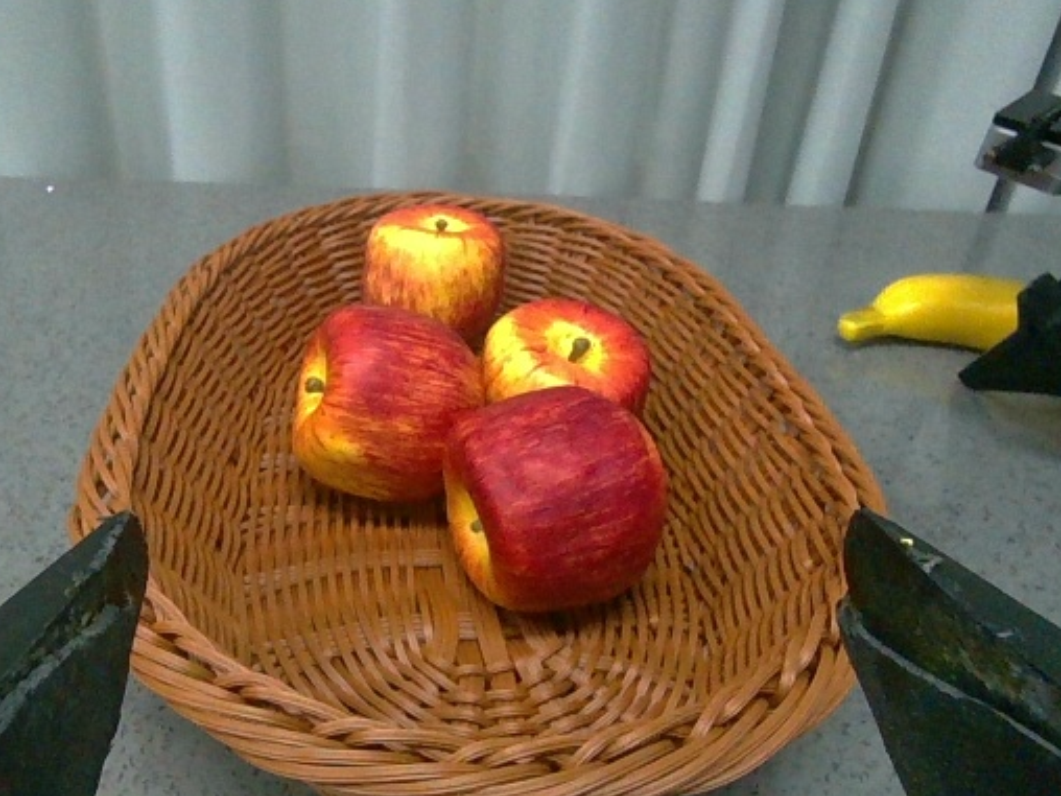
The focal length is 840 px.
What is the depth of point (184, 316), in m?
0.34
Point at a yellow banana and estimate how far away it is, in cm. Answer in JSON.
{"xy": [942, 308], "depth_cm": 45.3}
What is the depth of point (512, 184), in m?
0.70
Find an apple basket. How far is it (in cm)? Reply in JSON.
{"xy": [316, 629], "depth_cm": 26.2}
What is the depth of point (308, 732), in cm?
17.0
